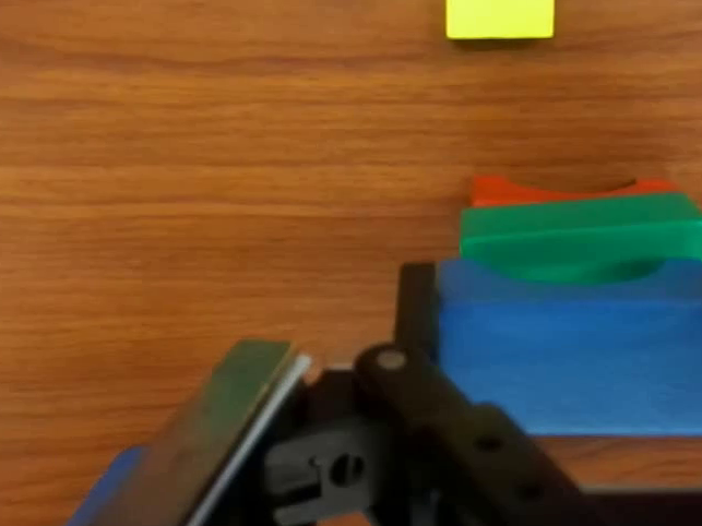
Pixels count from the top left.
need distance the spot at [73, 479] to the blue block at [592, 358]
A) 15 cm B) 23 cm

B) 23 cm

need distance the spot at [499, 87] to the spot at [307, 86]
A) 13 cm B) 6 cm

B) 6 cm

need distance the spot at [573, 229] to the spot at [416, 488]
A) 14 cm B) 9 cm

B) 9 cm

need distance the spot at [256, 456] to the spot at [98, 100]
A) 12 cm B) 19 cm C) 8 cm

B) 19 cm

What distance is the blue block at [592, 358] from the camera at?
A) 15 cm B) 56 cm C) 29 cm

A) 15 cm

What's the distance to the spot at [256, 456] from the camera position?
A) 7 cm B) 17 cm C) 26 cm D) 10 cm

D) 10 cm

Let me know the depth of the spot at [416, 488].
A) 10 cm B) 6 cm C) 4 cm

A) 10 cm

